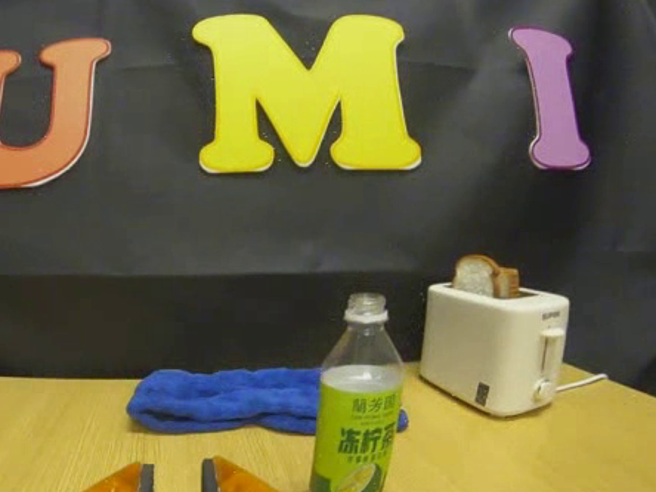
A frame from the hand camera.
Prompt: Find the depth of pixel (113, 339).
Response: Pixel (113, 339) sits about 61.8 centimeters away.

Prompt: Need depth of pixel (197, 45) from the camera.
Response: Its depth is about 66.9 centimeters.

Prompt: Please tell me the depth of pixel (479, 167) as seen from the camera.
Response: It's roughly 71.9 centimeters from the lens.

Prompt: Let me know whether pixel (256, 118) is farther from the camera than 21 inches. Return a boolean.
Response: true

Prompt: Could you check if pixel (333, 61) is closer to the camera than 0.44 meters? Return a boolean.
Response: false

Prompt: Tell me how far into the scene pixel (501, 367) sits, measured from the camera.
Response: Around 50.5 centimeters.

